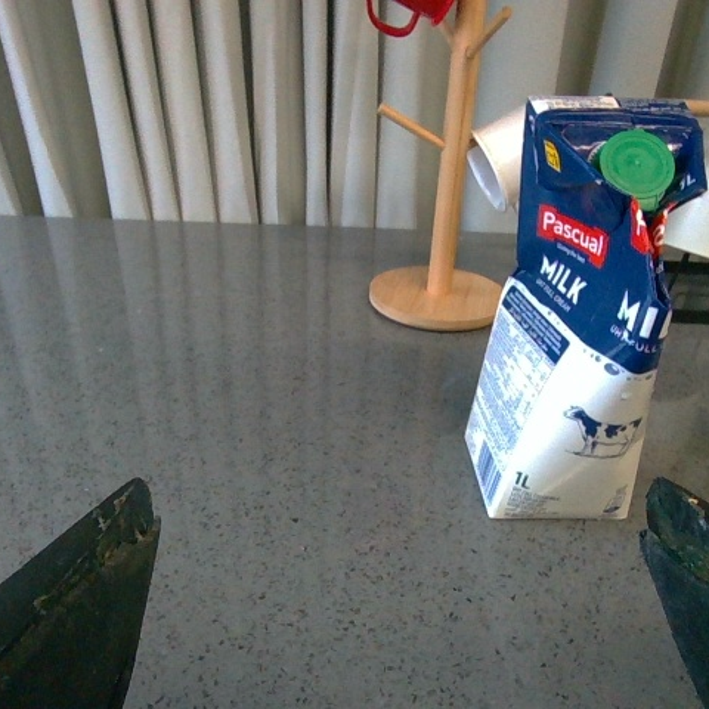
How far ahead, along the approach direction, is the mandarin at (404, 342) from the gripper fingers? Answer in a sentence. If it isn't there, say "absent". absent
